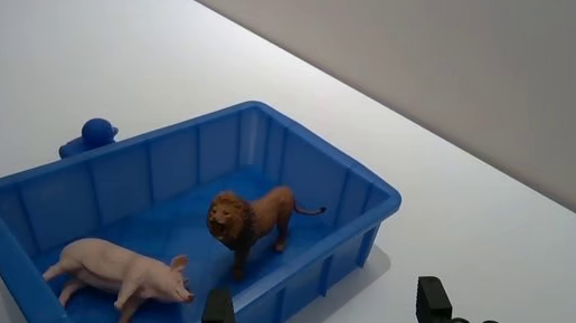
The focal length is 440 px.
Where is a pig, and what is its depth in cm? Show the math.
Position in the image: (96, 263)
Edges: (46, 271), (192, 299)
Apparent span = sqrt((192 - 46)**2 + (299 - 271)**2) = 149 px
Real span ~ 9.5 cm
Depth = focal length * real span / apparent span = 440 * 9.5 / 149 = 28.1 cm
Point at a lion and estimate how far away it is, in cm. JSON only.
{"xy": [238, 221], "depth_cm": 29.8}
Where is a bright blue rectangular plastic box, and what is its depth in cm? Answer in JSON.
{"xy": [139, 192], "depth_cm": 36.3}
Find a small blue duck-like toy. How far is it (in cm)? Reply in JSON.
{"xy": [98, 132], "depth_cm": 39.7}
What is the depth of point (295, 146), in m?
0.396
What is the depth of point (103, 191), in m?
0.336
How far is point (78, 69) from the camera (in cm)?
54.9
